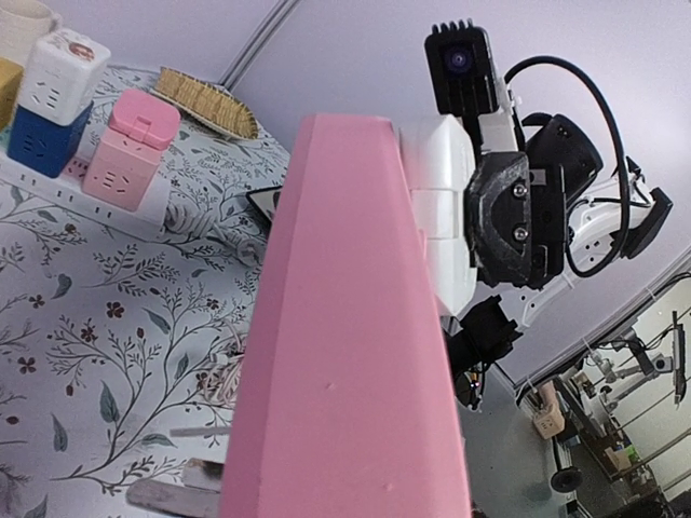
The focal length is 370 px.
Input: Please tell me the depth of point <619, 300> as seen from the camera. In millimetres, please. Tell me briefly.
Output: In camera coordinates, point <619, 300> has a depth of 626 millimetres.
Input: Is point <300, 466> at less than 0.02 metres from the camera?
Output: No.
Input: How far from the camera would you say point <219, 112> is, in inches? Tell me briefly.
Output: Point <219, 112> sits 25 inches from the camera.
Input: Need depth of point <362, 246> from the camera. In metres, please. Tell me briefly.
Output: Relative to the camera, point <362, 246> sits at a depth of 0.07 metres.
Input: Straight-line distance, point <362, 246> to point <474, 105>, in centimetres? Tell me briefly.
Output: The vector from point <362, 246> to point <474, 105> has a length of 15 centimetres.
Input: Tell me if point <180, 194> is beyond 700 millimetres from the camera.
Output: No.
